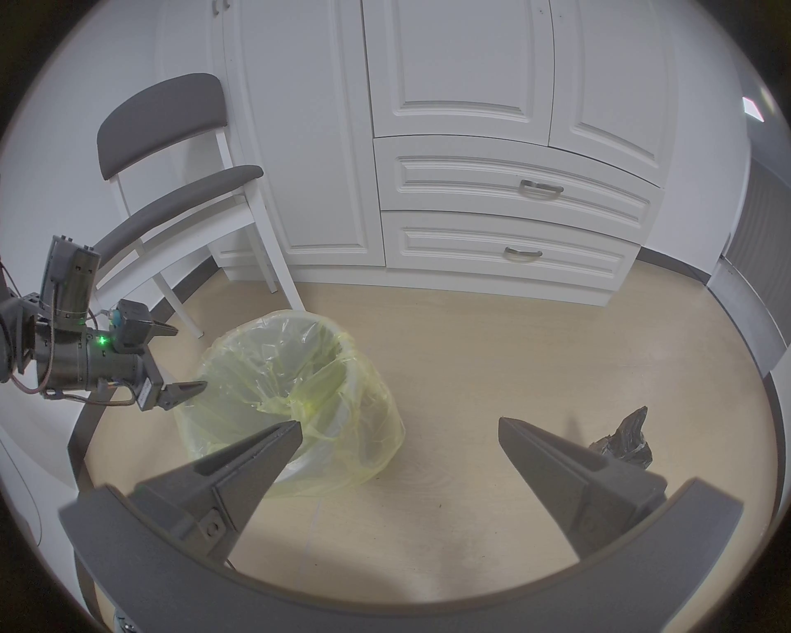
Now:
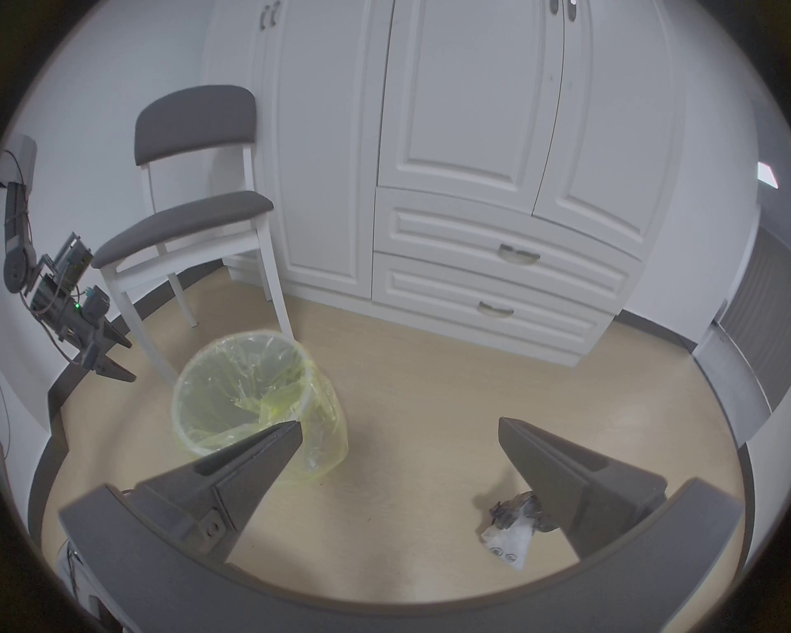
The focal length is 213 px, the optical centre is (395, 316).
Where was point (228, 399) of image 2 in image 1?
[248, 405]
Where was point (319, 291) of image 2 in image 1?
[326, 271]
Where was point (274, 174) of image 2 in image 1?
[255, 152]
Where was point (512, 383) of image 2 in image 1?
[551, 331]
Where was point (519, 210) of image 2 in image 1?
[534, 141]
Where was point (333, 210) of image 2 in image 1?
[327, 175]
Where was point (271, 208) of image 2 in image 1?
[261, 174]
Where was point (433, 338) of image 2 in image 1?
[459, 297]
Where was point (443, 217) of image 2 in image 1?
[454, 159]
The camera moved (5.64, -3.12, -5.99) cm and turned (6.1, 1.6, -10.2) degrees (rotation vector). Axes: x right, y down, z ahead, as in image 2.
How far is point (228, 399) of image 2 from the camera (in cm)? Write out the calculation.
Same point in image 1: (248, 405)
Lens distortion: too large to triangulate
Depth by eye ≈ 30.7 cm
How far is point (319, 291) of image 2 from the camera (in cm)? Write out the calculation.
Same point in image 1: (326, 271)
Lens distortion: small
Corrected for the turn = (326, 271) rotated by (-6.1, -1.6, 10.2) degrees = (328, 282)
Disparity in x = 328 − 319 = 9 px, too small to triangulate
Depth by eye ≈ 79.2 cm
